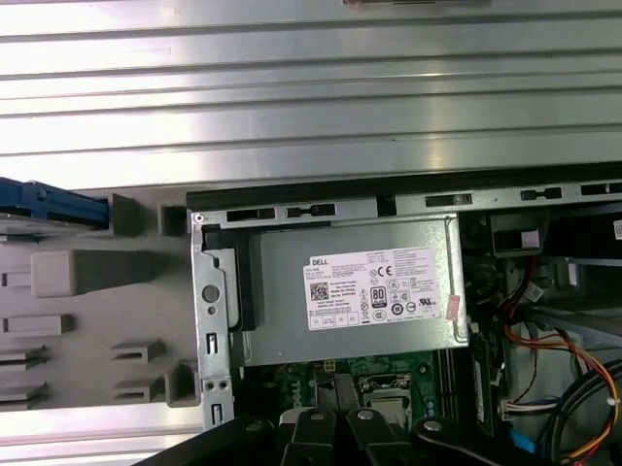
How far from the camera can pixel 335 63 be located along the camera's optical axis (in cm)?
38.8

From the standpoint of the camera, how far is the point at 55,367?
0.36 m

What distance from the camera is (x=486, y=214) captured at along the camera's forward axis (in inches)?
8.99

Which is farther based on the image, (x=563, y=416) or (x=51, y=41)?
(x=51, y=41)

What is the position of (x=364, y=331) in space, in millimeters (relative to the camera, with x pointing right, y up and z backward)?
(31, -54, -222)

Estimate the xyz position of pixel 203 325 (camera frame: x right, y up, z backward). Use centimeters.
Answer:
(-5.8, -4.7, -20.6)

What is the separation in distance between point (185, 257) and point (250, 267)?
0.18 metres

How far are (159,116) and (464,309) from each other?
33.1 centimetres

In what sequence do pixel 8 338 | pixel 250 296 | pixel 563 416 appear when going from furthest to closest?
pixel 8 338
pixel 563 416
pixel 250 296

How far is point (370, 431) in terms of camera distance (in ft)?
0.34

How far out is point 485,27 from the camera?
0.39 metres

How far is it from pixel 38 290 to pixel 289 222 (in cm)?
16.0

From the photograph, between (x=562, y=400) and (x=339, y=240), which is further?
(x=562, y=400)

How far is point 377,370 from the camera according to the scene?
35.9 centimetres

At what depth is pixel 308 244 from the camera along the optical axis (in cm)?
22.3

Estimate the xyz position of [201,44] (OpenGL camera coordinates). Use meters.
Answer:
(-0.111, 0.196, -0.385)

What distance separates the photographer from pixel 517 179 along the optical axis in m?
0.22

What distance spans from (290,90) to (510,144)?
0.23 metres

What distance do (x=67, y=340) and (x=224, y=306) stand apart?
9.96 inches

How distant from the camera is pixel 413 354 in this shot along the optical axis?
36.2cm

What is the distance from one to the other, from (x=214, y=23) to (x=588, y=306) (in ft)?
1.48

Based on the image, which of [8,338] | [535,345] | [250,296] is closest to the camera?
[250,296]
